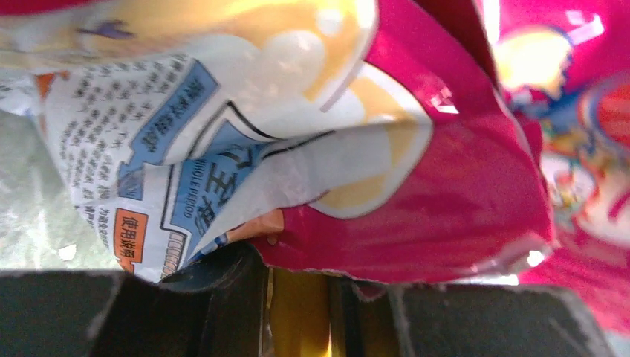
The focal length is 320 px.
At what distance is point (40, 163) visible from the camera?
157mm

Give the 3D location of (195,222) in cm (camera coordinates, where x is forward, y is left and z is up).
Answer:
(8.2, 3.0, -1.1)

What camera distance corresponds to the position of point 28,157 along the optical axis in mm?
152

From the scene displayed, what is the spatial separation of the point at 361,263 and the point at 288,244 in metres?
0.019

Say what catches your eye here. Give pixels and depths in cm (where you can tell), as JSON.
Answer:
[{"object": "bag", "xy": [416, 201]}, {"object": "yellow scoop", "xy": [297, 313], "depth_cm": 11.2}]

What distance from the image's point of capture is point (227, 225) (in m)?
0.081

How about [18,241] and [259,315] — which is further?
[18,241]

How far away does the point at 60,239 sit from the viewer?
0.176m

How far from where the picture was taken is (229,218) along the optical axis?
82 millimetres

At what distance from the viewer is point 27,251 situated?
16.3 cm

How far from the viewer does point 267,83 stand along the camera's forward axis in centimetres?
7.2

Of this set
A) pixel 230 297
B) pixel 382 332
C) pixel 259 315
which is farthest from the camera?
pixel 259 315

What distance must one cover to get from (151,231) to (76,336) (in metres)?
0.054

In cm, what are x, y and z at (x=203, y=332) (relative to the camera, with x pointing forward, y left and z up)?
(5.7, 2.0, -2.7)

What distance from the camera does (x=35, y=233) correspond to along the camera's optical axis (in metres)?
0.164

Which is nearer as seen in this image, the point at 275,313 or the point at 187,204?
the point at 187,204

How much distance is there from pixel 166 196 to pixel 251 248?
0.097ft
